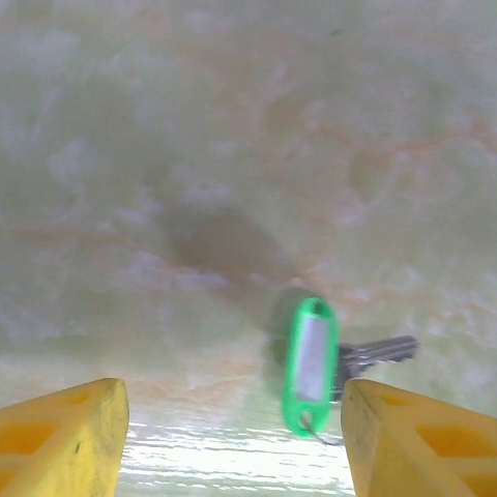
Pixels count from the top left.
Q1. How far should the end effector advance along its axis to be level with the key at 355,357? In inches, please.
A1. around 2.0 inches

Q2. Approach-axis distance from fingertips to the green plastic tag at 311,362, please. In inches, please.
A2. around 1.7 inches

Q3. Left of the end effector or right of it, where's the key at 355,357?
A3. right

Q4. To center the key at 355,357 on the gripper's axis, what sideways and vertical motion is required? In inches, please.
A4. right 1.8 inches, down 1.7 inches

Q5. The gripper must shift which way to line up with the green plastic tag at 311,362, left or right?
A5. right

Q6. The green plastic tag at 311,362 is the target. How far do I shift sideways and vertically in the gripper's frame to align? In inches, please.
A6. right 1.1 inches, down 1.5 inches

